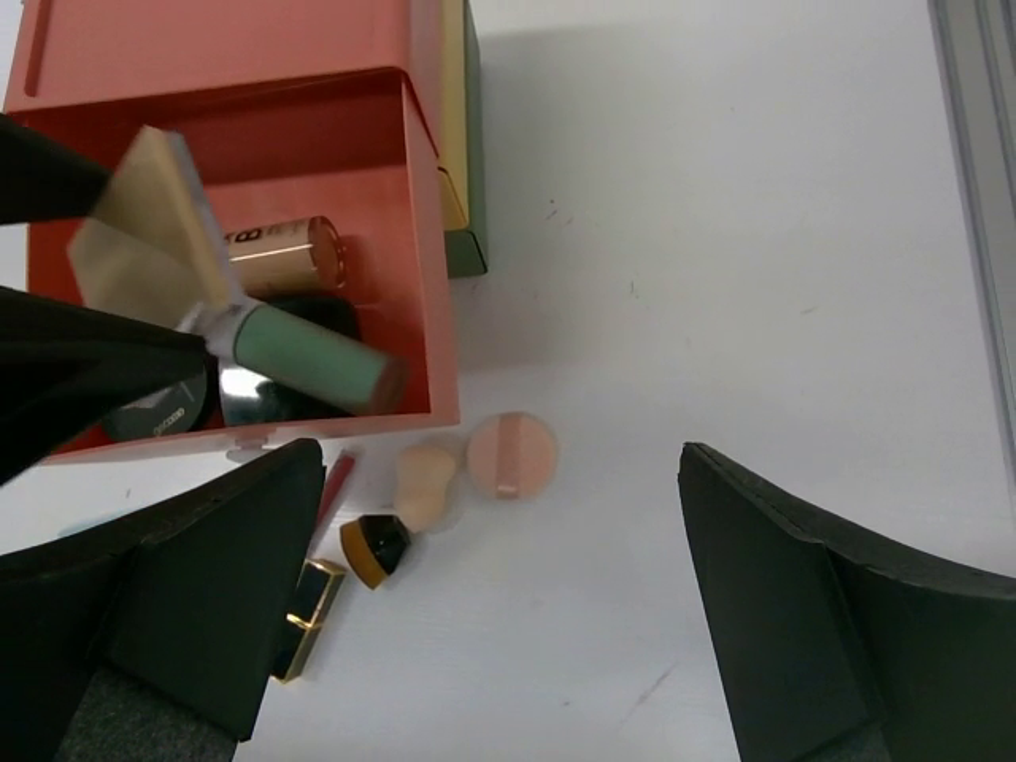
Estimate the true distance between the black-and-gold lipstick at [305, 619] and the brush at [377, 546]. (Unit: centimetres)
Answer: roughly 7 centimetres
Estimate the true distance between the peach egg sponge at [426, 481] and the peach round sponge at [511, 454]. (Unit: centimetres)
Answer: roughly 6 centimetres
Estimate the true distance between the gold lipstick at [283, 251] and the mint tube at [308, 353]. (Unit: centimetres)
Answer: roughly 6 centimetres
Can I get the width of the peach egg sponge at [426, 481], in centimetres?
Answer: roughly 4 centimetres
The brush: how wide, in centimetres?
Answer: roughly 4 centimetres
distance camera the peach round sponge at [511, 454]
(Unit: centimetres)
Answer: roughly 42 centimetres
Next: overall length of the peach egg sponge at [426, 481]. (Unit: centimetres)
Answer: roughly 6 centimetres
